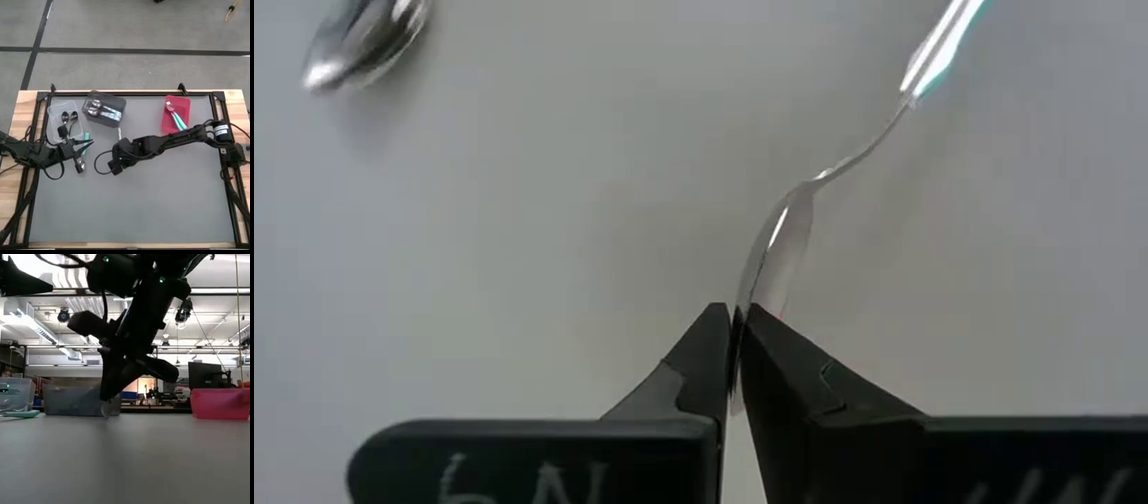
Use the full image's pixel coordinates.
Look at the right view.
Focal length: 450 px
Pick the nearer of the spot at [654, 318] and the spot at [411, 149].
the spot at [654, 318]
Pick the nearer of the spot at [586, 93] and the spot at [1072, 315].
the spot at [1072, 315]
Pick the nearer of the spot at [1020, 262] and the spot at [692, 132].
the spot at [1020, 262]
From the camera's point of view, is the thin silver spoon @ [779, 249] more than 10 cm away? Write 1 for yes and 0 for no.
1
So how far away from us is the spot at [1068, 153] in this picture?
around 11.7 cm
